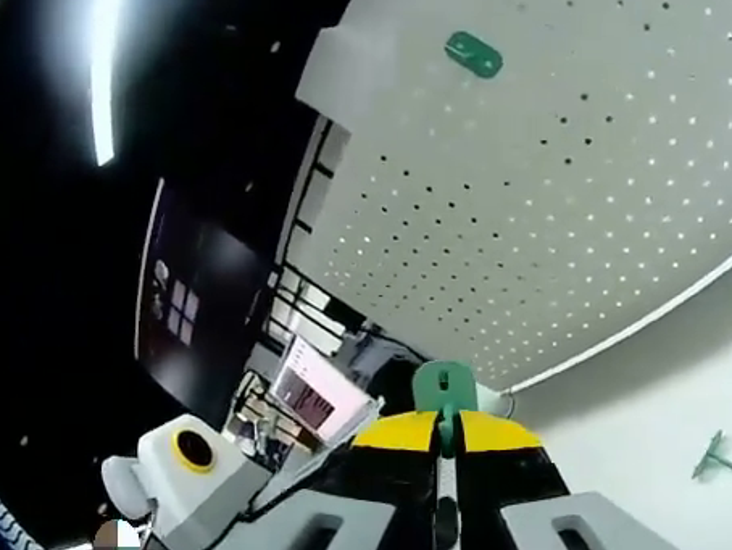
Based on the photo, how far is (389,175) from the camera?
31.5 centimetres

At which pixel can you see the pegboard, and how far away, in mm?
(632, 147), 187 mm

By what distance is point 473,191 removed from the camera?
28.5cm

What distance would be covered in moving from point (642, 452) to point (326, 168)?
4119 mm

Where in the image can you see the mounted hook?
(473, 55)

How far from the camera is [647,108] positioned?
0.161 m

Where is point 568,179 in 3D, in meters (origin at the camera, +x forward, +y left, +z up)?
(0.233, -0.162, 0.078)

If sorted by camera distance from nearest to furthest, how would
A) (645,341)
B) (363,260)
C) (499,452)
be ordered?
(499,452)
(645,341)
(363,260)

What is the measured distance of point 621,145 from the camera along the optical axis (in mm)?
191

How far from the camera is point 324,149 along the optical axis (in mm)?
3825

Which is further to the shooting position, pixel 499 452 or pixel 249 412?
pixel 249 412

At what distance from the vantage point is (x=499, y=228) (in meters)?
0.297

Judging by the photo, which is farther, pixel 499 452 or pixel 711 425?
pixel 711 425

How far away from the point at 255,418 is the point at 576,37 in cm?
532.2

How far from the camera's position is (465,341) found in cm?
43.6

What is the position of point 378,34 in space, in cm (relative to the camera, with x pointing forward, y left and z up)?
(224.7, 0.7, 190.8)

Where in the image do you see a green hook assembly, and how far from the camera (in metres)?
[442,384], 0.125 metres

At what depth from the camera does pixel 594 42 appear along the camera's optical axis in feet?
0.504

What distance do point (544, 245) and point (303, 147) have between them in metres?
3.859

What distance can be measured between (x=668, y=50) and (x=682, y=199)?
5.04 inches
